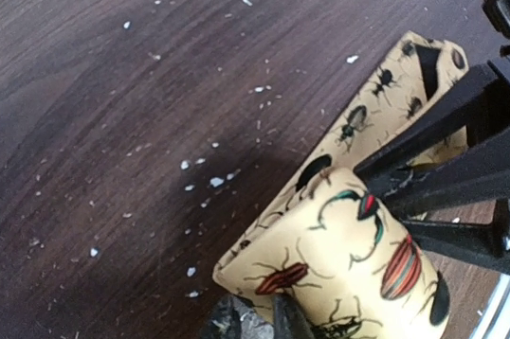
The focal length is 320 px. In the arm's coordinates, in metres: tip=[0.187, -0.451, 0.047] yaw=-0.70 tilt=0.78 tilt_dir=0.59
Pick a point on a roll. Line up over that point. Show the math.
Roll: at (359, 278)
Where the gripper would land: (257, 308)
Error right in the picture ≈ 0.019 m
Error up in the picture ≈ 0.011 m
Picture right, in the arm's axes = (cos(yaw), sin(yaw)) = (cos(-0.70), sin(-0.70)) = (0.765, -0.644)
Picture up, in the arm's axes = (-sin(yaw), cos(yaw)) = (0.644, 0.765)
Move = error right * picture right + error up * picture up = 0.019 * (0.765, -0.644) + 0.011 * (0.644, 0.765) = (0.022, -0.004) m
New position = tip + move = (0.187, -0.451) + (0.022, -0.004) = (0.209, -0.455) m
Length of the move = sqrt(0.022^2 + (-0.004)^2) = 0.022 m
Lined up to begin with (within 0.02 m)? 0.022 >= 0.02, so no
